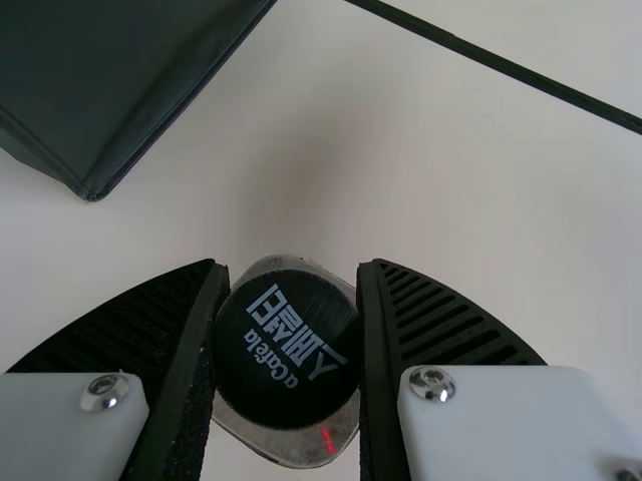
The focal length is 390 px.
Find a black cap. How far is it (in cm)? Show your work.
Location: (286, 331)
Edge pixels: (286, 270), (286, 428)
Apparent size = 428 - 270 = 158 px
True size ≈ 3.9 cm
Distance from the camera = focal length × true size / apparent size = 390 × 3.9 / 158 = 9.6 cm
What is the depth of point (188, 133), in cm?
30.6
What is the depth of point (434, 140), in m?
0.312
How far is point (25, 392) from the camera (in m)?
0.067
